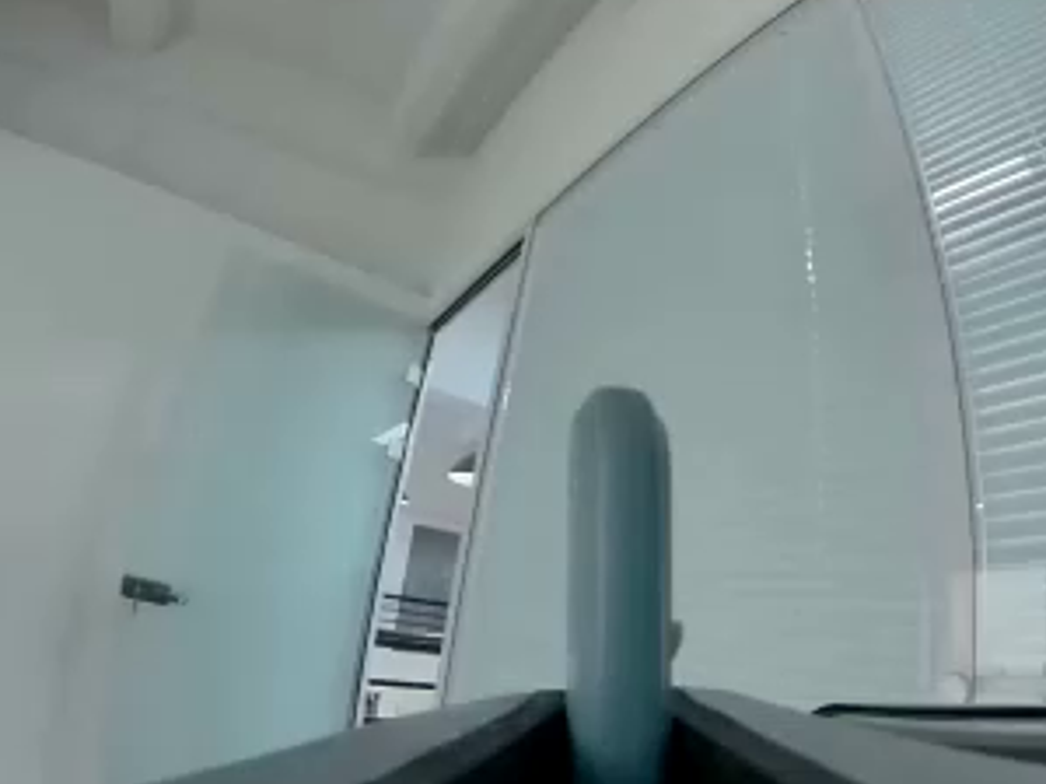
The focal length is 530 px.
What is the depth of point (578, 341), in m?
1.212
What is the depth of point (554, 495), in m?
1.101
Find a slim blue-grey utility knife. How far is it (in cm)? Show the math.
Position in the image: (620, 610)
Endpoints: (564, 691), (669, 691)
Apparent size = 669 − 564 = 105 px
Physical size ≈ 2.1 cm
Depth = focal length × physical size / apparent size = 530 × 2.1 / 105 = 10.6 cm
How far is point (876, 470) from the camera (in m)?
0.584
